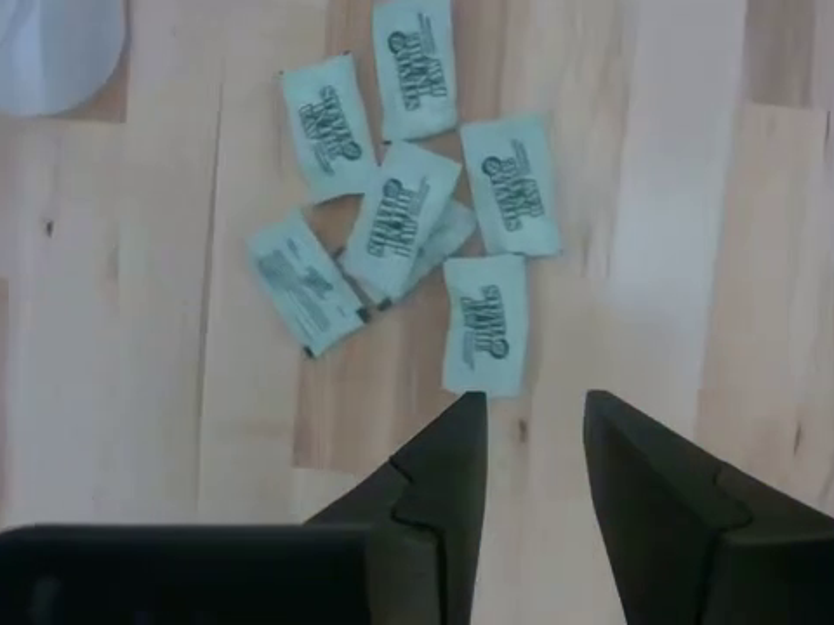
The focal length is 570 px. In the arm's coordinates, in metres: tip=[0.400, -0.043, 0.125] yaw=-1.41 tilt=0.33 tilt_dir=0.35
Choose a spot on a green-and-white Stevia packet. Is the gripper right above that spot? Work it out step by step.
Green-and-white Stevia packet: at (414, 28)
Spot straight below the gripper: (526, 347)
Error right in the image ≈ -0.050 m
Error up in the image ≈ 0.137 m
Image right, in the arm's axes = (cos(yaw), sin(yaw)) = (cos(-1.41), sin(-1.41)) = (0.160, -0.987)
Image up, in the arm's axes = (-sin(yaw), cos(yaw)) = (0.987, 0.160)
Move = error right × image right + error up × image up = -0.050 × (0.160, -0.987) + 0.137 × (0.987, 0.160) = (0.127, 0.071) m
Target = tip + move = (0.400, -0.043) + (0.127, 0.071) = (0.527, 0.028) m
Distance to move = √(0.127² + 0.071²) = 0.145 m
Lined up (within 0.02 m)? 0.145 ≥ 0.02, so no
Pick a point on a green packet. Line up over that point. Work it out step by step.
Green packet: at (509, 167)
Spot straight below the gripper: (526, 347)
Error right in the image ≈ -0.008 m
Error up in the image ≈ 0.077 m
Image right, in the arm's axes = (cos(yaw), sin(yaw)) = (cos(-1.41), sin(-1.41)) = (0.160, -0.987)
Image up, in the arm's axes = (-sin(yaw), cos(yaw)) = (0.987, 0.160)
Move = error right × image right + error up × image up = -0.008 × (0.160, -0.987) + 0.077 × (0.987, 0.160) = (0.075, 0.020) m
Target = tip + move = (0.400, -0.043) + (0.075, 0.020) = (0.475, -0.023) m
Distance to move = √(0.075² + 0.020²) = 0.078 m
Lined up before the move (within 0.02 m)? 0.078 ≥ 0.02, so no
